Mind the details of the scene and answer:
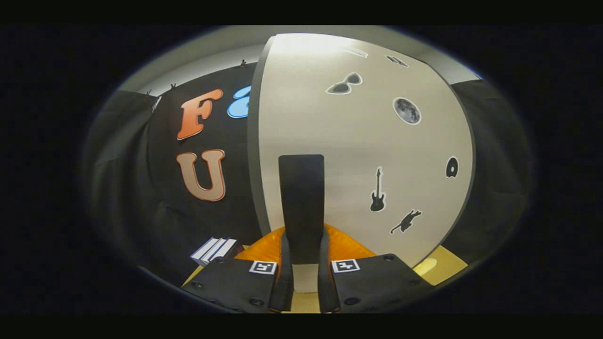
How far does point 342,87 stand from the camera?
0.471 feet

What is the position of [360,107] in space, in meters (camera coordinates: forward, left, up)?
(0.149, -0.061, 0.087)

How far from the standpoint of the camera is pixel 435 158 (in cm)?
16.4

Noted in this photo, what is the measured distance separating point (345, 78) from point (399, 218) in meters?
0.222

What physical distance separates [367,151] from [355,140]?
0.020m

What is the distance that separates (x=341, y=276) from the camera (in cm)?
6.2

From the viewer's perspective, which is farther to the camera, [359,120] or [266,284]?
[359,120]

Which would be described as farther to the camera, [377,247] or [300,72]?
[377,247]

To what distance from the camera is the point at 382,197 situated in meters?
0.173

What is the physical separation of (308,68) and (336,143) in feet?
0.361

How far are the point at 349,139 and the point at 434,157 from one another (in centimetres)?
13.9

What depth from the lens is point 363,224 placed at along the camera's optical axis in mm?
181

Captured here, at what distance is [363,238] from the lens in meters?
0.187

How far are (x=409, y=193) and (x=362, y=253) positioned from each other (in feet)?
0.446

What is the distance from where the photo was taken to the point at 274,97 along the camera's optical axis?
0.143 metres

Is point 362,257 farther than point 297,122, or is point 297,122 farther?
point 297,122

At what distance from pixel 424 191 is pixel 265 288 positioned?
23.0 cm

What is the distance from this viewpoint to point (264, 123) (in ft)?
0.487

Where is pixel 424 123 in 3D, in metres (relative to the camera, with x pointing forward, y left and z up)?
(0.154, -0.164, 0.082)

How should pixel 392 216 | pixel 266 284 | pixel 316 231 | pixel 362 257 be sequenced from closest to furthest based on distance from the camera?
pixel 266 284 < pixel 362 257 < pixel 316 231 < pixel 392 216

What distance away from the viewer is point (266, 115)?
0.482 feet

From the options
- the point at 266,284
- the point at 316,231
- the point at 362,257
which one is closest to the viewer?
the point at 266,284

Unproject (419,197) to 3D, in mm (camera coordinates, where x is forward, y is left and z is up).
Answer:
(176, -166, -37)
